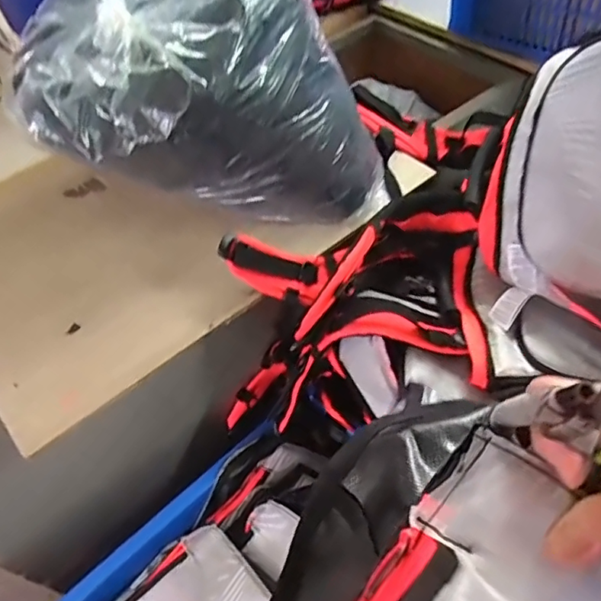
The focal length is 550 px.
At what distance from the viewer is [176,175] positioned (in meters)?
0.703

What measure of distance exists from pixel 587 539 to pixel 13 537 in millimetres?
801

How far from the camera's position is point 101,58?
687mm

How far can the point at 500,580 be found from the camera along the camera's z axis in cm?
21.9

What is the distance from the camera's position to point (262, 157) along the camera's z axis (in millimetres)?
703

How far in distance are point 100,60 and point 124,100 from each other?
76mm

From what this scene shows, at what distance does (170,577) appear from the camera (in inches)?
30.97

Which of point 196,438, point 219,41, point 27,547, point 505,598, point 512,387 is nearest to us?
point 505,598

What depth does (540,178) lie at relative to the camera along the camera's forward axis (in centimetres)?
69.5

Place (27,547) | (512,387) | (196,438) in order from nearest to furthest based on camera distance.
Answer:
(512,387), (27,547), (196,438)

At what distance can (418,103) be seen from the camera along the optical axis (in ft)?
3.836

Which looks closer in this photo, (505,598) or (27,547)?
(505,598)

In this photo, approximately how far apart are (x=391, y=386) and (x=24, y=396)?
18.10 inches

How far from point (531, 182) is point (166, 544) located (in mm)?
763

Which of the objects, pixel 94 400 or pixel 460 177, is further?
pixel 460 177

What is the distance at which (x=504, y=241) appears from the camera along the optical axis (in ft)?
2.492

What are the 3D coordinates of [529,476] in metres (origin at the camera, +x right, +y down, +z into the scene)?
(0.101, 0.078, 0.234)

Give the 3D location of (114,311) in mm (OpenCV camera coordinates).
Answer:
(-251, 16, 768)

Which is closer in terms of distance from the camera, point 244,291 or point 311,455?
point 244,291

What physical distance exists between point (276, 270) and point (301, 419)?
231 mm

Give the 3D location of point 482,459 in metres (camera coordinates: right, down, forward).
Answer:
(0.081, 0.071, 0.237)

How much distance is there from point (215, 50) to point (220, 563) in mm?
674

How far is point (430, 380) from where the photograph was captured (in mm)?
730
